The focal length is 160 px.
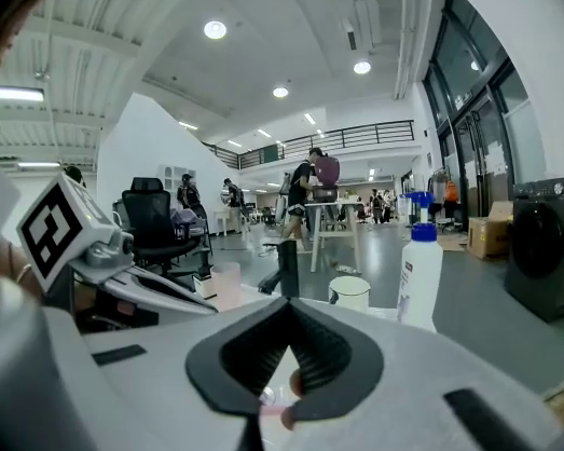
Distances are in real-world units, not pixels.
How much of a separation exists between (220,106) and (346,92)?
17.962ft

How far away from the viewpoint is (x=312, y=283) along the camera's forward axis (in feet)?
4.83

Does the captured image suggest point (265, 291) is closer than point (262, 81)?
Yes

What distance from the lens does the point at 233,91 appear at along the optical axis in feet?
17.25

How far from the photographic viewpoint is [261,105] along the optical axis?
20.605 feet

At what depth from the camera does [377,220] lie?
5902mm

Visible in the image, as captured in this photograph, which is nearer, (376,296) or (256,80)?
(376,296)

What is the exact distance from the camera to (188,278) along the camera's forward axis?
162.5 centimetres

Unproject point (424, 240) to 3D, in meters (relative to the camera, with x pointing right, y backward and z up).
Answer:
(0.194, -0.176, -0.022)

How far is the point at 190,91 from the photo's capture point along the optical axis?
15.801ft

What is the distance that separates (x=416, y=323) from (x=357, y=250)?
1491 millimetres

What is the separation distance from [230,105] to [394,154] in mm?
7054

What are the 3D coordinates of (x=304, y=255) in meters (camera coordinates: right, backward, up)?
(0.333, -2.360, -0.440)

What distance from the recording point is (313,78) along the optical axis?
4678mm

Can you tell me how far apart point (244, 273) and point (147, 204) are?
1298mm

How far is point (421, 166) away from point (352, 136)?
2656 mm

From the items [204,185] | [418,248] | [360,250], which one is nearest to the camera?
[418,248]

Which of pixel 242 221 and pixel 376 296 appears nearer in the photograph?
pixel 376 296

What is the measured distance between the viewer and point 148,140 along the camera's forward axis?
107.41 inches

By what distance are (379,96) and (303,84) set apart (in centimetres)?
301.4

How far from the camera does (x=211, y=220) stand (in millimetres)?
4531

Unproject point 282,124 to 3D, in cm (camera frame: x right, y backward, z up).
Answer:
(-3.4, -706.5, 490.5)

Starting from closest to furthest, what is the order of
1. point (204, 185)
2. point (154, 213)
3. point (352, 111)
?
point (154, 213)
point (204, 185)
point (352, 111)
